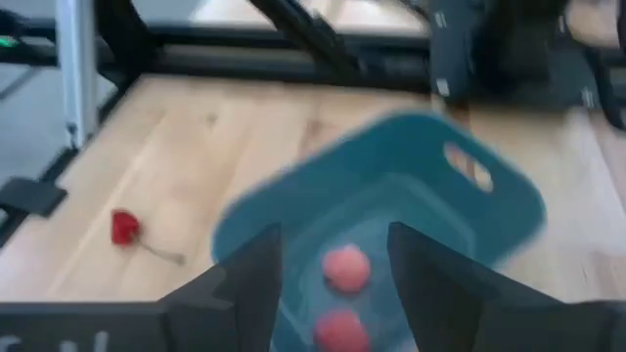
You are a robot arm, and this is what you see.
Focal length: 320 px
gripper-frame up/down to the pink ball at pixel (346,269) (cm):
6 down
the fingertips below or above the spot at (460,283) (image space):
above
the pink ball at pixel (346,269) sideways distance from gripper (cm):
1 to the right
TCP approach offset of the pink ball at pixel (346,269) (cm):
6
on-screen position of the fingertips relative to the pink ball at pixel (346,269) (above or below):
above
